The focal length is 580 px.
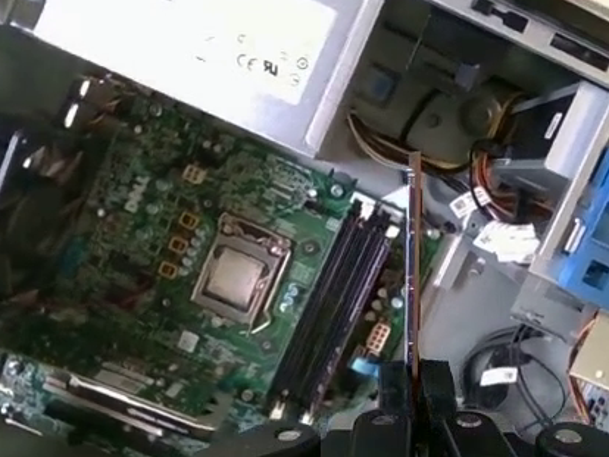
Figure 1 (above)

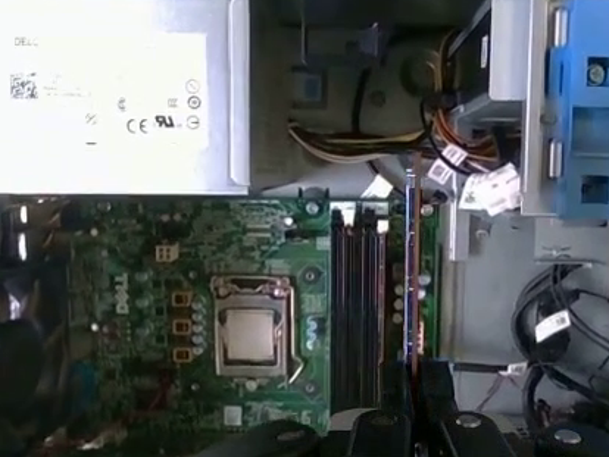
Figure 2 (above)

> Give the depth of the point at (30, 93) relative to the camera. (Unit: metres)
Approximately 0.233 m.
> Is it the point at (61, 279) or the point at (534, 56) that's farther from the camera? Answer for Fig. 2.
The point at (61, 279).
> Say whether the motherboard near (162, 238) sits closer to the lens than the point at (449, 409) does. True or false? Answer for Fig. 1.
False.
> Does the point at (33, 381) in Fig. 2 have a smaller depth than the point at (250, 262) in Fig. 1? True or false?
True.
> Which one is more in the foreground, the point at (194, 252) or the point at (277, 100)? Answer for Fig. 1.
The point at (277, 100).
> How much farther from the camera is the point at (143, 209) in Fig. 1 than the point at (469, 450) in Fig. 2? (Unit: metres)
0.305 m.
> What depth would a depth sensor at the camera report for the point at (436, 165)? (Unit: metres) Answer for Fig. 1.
Approximately 0.390 m.
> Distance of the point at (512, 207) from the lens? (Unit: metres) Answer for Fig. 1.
Approximately 0.366 m.
